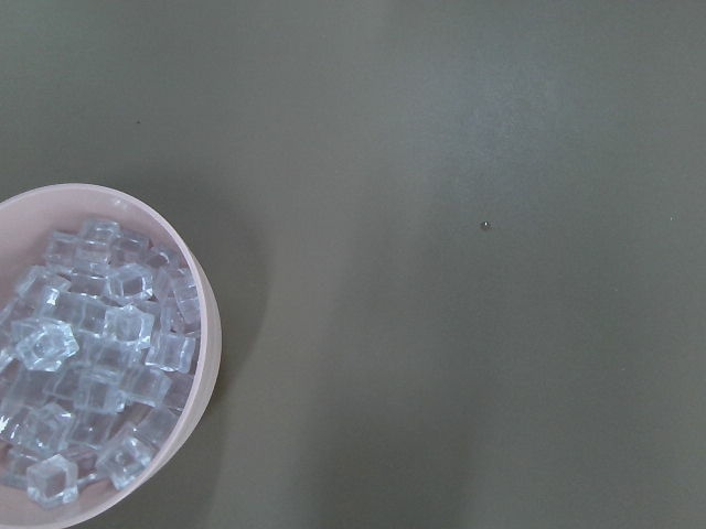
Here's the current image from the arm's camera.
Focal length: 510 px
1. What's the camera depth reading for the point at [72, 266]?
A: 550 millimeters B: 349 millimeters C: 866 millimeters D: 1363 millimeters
B
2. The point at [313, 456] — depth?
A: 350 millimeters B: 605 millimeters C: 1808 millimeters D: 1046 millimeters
A
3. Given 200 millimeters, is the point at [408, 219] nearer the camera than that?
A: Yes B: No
B
